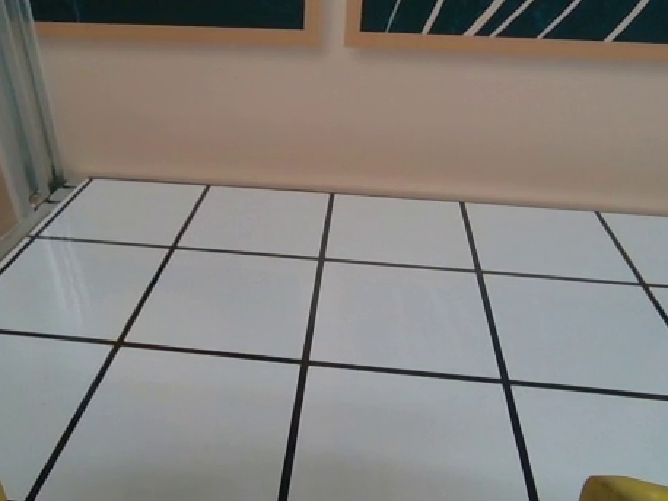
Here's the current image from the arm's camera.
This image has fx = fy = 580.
How far off is the point at 339,140 from whoever took this picture?
Approx. 481 mm.
For this image, is the camera closer to the point at 518,143 or not, when compared with the point at 162,415? (Y/N)
N.
the point at 317,353 or the point at 174,278 nearer to camera
The point at 317,353.
